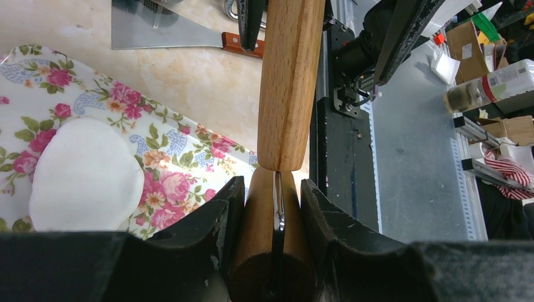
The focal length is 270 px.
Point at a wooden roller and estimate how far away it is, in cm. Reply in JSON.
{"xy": [293, 29], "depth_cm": 11.0}
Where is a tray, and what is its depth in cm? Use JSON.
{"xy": [54, 91], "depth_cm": 23.5}
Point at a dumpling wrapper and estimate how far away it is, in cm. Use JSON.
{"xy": [87, 177], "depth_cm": 22.1}
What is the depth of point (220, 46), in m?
0.35
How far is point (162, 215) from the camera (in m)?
0.26
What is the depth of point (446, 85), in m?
0.80
